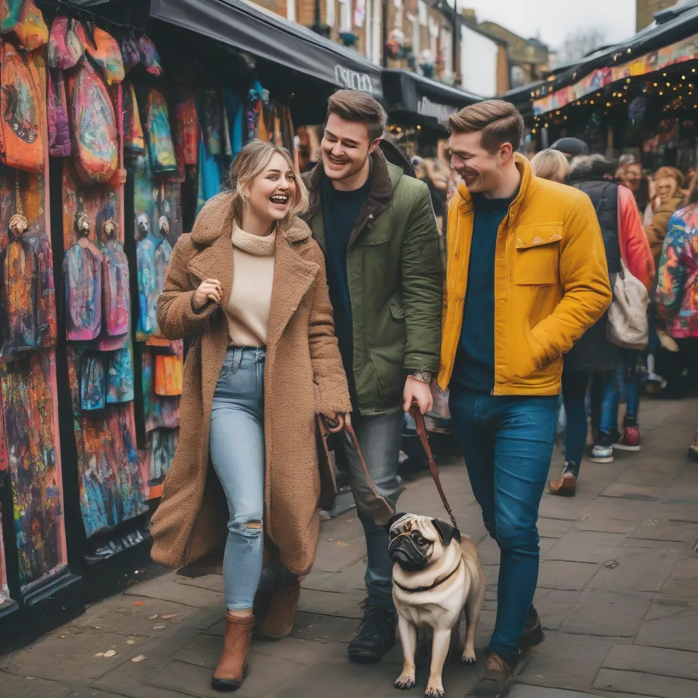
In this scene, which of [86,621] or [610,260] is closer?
[86,621]

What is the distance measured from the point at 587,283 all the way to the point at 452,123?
742mm

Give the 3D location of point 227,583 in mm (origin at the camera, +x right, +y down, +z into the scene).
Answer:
(-463, 893, 3590)

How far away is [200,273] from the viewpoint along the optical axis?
11.7 feet

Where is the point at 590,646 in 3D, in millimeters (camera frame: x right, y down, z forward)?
(970, 1195, 3789)

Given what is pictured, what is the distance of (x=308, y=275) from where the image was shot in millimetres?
3631

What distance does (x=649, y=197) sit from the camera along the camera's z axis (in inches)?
377

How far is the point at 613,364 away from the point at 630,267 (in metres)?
1.08

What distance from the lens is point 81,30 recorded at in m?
4.22

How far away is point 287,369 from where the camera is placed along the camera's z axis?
3688 millimetres

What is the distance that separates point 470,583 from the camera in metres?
3.48

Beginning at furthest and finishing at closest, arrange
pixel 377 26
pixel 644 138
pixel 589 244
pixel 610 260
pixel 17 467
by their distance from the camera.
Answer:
pixel 377 26
pixel 644 138
pixel 610 260
pixel 17 467
pixel 589 244

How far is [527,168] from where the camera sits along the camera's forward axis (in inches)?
134

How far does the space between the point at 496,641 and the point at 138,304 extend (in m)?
2.47

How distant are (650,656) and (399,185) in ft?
6.84

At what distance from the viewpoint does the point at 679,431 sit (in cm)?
821

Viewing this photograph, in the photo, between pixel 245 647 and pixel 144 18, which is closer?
pixel 245 647

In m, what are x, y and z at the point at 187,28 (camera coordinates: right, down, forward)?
(-0.74, -1.46, 4.30)

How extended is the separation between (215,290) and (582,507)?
3424 mm

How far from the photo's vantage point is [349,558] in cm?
509

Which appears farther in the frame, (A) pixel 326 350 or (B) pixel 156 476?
(B) pixel 156 476

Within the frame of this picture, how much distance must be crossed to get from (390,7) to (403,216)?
17.1 meters

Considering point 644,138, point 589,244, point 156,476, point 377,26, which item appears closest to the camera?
point 589,244
